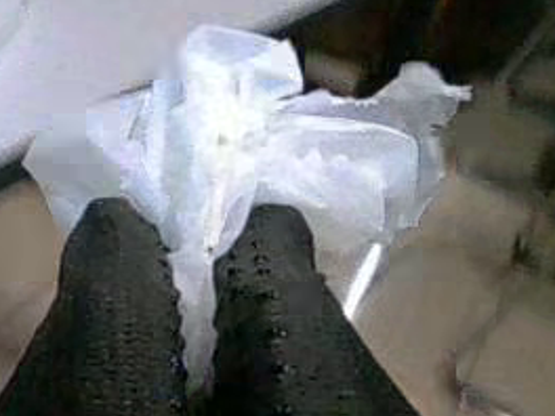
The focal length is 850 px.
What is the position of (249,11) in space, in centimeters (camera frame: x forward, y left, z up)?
(36.8, 1.3, 8.5)

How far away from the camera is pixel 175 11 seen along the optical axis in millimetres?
352

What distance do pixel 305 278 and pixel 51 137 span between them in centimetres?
3.5

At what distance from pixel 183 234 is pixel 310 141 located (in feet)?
0.07

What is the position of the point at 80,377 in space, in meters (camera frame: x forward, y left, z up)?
(0.063, 0.015, -0.013)

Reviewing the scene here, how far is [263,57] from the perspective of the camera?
10.4 centimetres

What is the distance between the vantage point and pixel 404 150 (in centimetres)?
10.8

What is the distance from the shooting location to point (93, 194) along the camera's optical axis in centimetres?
9.3

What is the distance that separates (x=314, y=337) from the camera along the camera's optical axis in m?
0.07

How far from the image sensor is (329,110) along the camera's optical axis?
107 millimetres

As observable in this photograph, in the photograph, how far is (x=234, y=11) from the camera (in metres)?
0.36

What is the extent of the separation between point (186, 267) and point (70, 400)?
0.079 ft

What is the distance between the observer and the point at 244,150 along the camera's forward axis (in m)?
0.09

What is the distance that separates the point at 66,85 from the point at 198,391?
0.752 feet

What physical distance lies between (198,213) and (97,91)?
0.714 feet

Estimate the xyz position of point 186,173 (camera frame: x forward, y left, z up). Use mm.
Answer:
(89, 10, 4)

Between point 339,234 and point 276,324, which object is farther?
point 339,234

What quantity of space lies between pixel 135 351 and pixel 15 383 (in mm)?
11

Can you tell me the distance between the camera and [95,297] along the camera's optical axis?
7.1 centimetres
